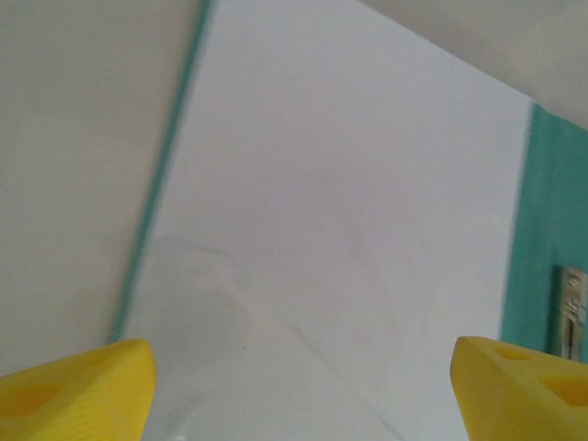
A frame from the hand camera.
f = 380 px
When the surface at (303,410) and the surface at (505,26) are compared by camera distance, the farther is the surface at (505,26).
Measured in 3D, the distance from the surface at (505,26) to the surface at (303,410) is 275 mm.
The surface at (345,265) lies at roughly 198 mm from the camera.
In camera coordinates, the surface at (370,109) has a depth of 209 mm.
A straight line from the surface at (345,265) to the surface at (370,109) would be 87 mm long.
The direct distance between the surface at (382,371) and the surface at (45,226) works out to 174 mm.
